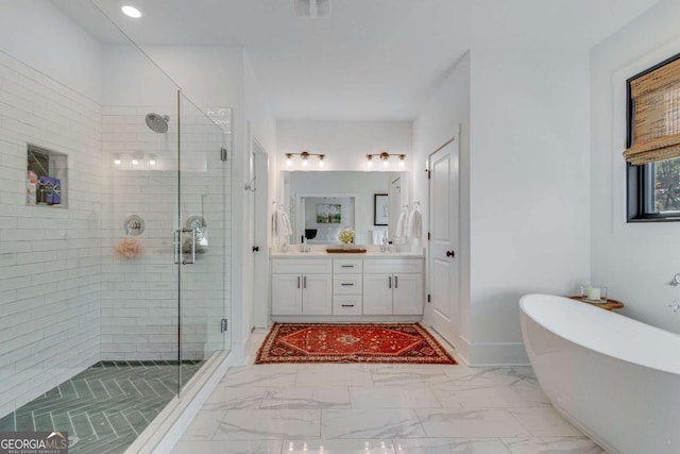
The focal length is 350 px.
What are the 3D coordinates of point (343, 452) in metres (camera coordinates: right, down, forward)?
(0.02, 1.15, 1.78)

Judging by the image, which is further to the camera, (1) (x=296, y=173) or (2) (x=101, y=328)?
(1) (x=296, y=173)

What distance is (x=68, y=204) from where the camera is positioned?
2256 millimetres

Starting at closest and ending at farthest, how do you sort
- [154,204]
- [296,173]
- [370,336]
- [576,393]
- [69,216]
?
[576,393], [69,216], [154,204], [370,336], [296,173]

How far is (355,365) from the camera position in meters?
2.89

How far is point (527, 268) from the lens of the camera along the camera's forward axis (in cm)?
287

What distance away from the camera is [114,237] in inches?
100

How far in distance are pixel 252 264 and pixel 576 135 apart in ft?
10.3

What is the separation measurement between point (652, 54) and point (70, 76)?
3954 mm

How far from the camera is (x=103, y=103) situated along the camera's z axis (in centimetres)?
263

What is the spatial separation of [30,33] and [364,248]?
146 inches

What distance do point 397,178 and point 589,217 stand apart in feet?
7.73

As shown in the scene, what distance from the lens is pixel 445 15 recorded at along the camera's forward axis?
7.89 ft

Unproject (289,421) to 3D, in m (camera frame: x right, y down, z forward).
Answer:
(-0.30, 1.14, 2.05)

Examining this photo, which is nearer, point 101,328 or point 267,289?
point 101,328

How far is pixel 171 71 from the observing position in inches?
113

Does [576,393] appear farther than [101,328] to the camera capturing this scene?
No

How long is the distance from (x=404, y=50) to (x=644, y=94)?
1717 millimetres

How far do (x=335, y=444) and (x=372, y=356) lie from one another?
1.26m

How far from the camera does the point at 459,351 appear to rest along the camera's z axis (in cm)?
307

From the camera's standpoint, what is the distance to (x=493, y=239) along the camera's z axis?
2850 millimetres

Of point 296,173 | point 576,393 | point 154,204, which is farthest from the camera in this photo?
point 296,173

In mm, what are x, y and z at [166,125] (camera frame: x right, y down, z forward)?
(-1341, -779, 2695)
